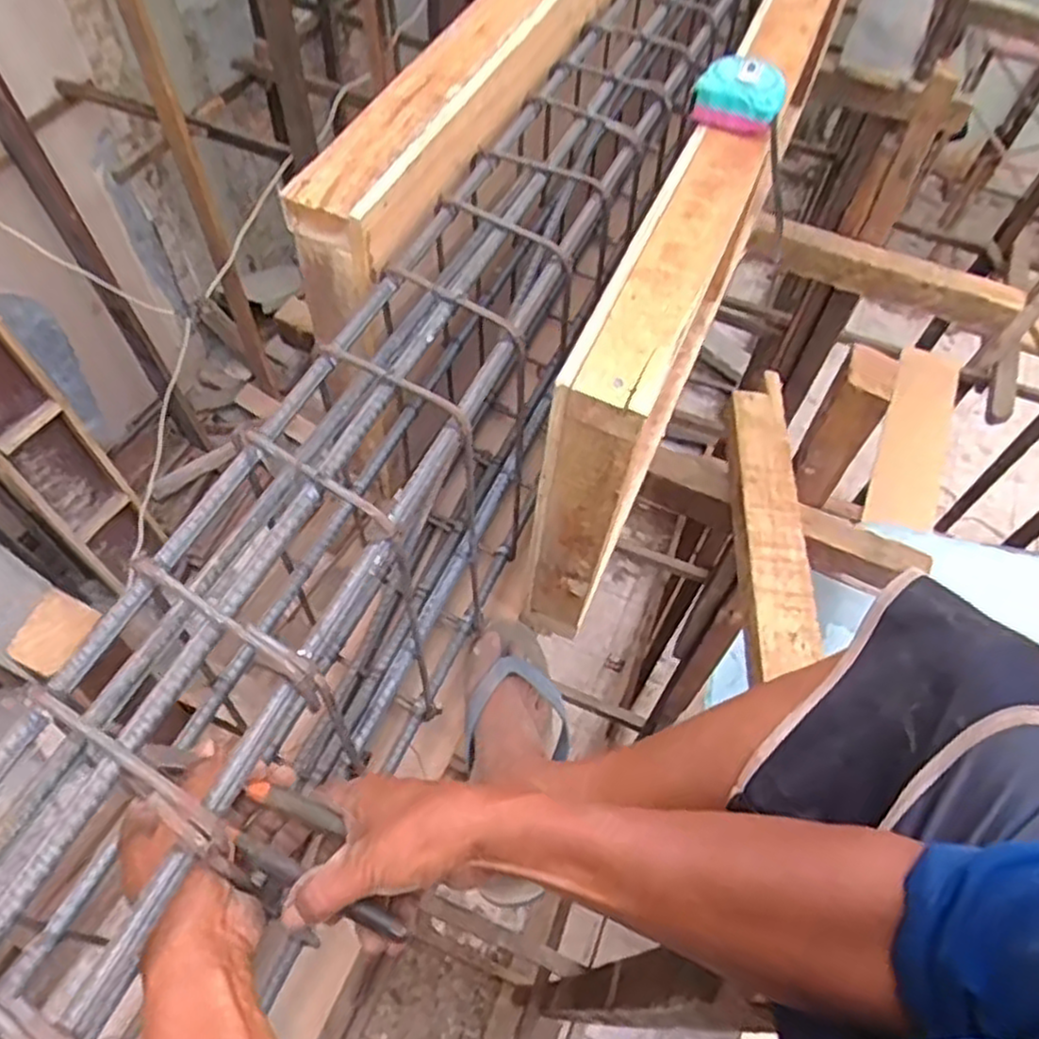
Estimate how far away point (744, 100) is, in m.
0.699
